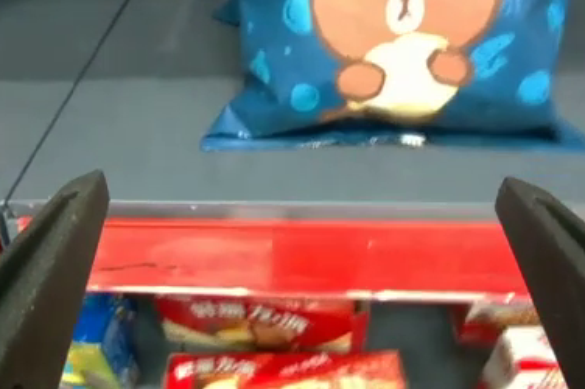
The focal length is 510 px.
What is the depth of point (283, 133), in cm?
29.0
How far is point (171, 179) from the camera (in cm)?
27.1
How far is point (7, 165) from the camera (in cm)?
29.0
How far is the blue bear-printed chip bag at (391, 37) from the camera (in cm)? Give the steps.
True size ≈ 15.9 cm
Endpoints: (241, 37), (560, 37)
Apparent size = 560 − 241 = 319 px
Distance = focal length × true size ÷ apparent size = 510 × 15.9 ÷ 319 = 25.4 cm
